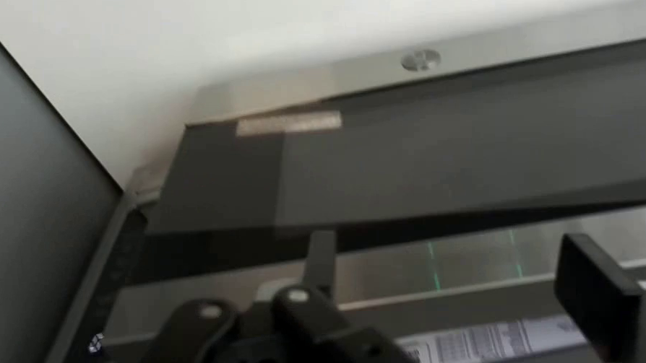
farther object (the spot at pixel x=261, y=141 | the spot at pixel x=233, y=84): spot at pixel x=233, y=84
the spot at pixel x=358, y=95 observed depth (cm): 41
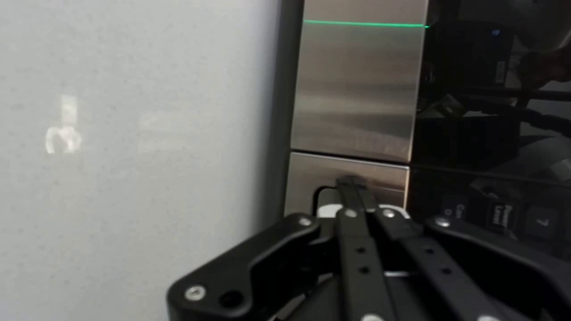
farther object (the spot at pixel x=496, y=108 | the spot at pixel x=105, y=308): spot at pixel x=496, y=108
the spot at pixel x=413, y=168 observed depth (cm): 16
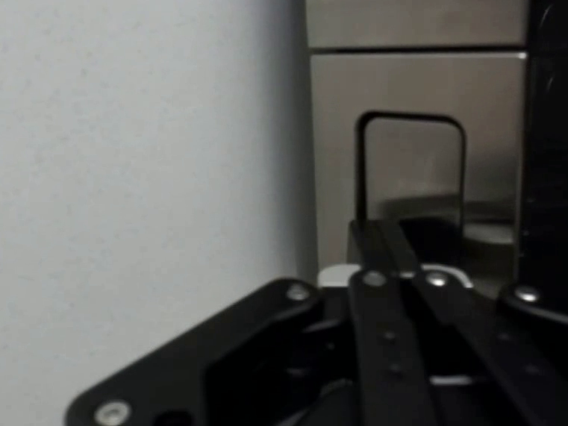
the spot at pixel x=153, y=213 observed depth (cm): 16
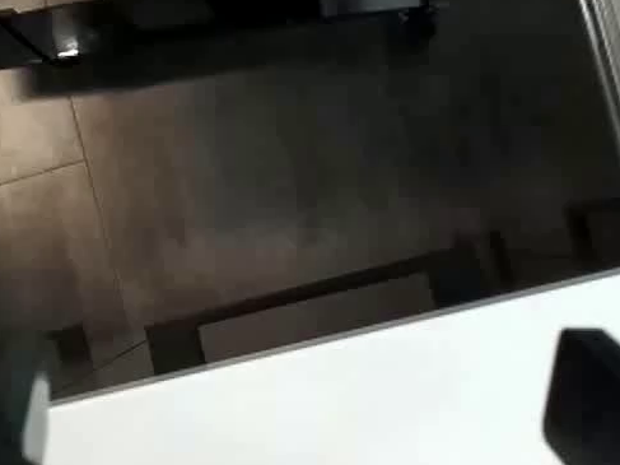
the spot at pixel x=324, y=419 observed depth (cm): 51
